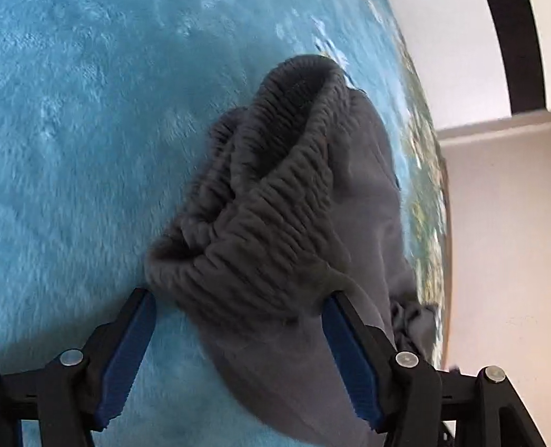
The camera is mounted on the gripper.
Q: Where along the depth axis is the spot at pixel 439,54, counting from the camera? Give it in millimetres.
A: 1490 millimetres.
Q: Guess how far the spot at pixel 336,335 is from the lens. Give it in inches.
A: 4.0 inches.
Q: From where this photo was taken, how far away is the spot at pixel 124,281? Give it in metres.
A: 0.105 metres.
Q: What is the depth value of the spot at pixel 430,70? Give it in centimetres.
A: 158.3 centimetres.
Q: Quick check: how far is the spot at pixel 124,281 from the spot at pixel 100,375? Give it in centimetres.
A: 4.7 centimetres.
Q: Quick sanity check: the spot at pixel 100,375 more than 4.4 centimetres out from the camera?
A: Yep.
